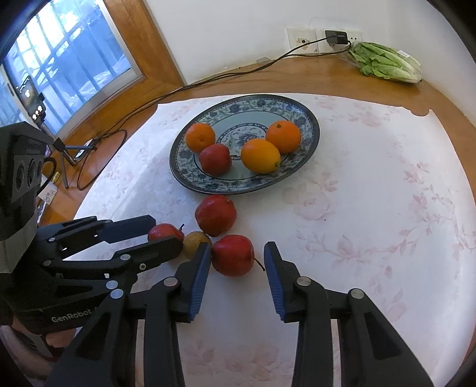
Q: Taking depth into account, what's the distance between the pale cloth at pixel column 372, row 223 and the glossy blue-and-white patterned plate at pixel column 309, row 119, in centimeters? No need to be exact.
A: Around 13 cm, point to point.
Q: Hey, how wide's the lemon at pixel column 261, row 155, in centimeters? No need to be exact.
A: Best guess: 4 cm.
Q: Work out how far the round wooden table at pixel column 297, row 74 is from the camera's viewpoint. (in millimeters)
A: About 317 mm.
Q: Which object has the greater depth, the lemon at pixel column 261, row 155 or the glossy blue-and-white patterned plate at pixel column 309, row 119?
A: It's the glossy blue-and-white patterned plate.
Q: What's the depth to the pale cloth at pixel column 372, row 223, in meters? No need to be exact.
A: Looks like 0.12 m.
